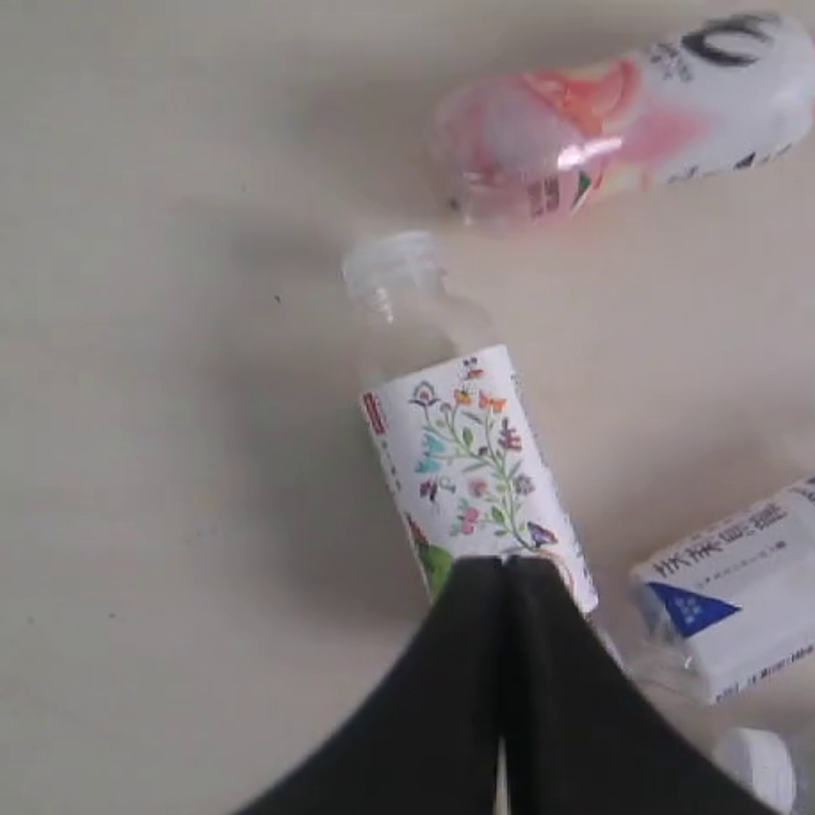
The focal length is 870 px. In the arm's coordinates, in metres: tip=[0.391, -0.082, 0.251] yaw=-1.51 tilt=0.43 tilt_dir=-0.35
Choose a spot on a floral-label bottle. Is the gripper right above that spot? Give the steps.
Floral-label bottle: pixel (461, 445)
Going straight down, the gripper lands at: (405, 490)
Offset right in the picture ≈ 0.020 m
Offset up in the picture ≈ 0.017 m
Picture right, in the arm's axes = (cos(yaw), sin(yaw)) = (cos(-1.51), sin(-1.51)) = (0.061, -0.998)
Picture up, in the arm's axes = (-sin(yaw), cos(yaw)) = (0.998, 0.061)
Move = offset right × picture right + offset up × picture up = 0.020 × (0.061, -0.998) + 0.017 × (0.998, 0.061) = (0.018, -0.019) m
Goal = tip + move = (0.391, -0.082) + (0.018, -0.019) = (0.409, -0.101) m
Length of the move = √(0.018² + (-0.019)²) = 0.026 m
Lined up (within 0.02 m)? 0.026 ≥ 0.02, so no
